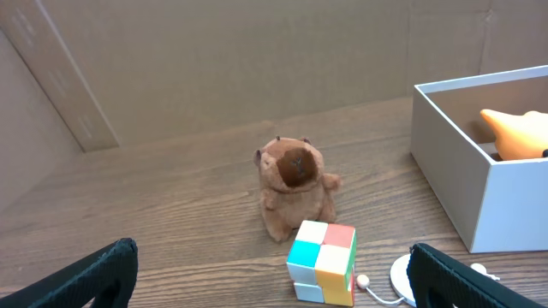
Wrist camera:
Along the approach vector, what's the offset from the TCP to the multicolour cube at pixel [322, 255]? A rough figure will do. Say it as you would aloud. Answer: ten centimetres
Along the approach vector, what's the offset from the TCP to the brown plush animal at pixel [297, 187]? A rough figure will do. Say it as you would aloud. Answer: seventeen centimetres
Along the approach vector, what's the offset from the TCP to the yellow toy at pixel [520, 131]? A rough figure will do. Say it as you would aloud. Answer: twenty-two centimetres
